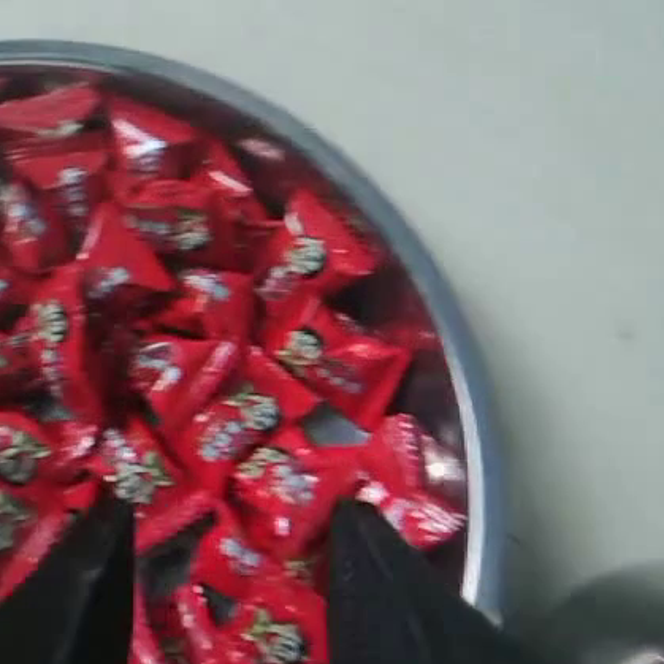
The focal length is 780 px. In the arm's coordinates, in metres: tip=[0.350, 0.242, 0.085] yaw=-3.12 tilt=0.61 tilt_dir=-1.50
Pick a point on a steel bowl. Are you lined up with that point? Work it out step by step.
Steel bowl: pixel (284, 154)
Spot straight below the gripper: (240, 553)
Gap right in the picture ~ 0.011 m
Gap up in the picture ~ 0.109 m
Picture right, in the arm's axes = (cos(yaw), sin(yaw)) = (cos(-3.12), sin(-3.12)) = (-1.000, -0.022)
Picture up, in the arm's axes = (-sin(yaw), cos(yaw)) = (0.022, -1.000)
Move = gap right * picture right + gap up * picture up = 0.011 * (-1.000, -0.022) + 0.109 * (0.022, -1.000) = (-0.009, -0.109) m
New position = tip + move = (0.350, 0.242) + (-0.009, -0.109) = (0.341, 0.133) m
Length of the move = sqrt((-0.009)**2 + (-0.109)**2) = 0.109 m
Lined up (within 0.02 m)? 0.109 >= 0.02, so no
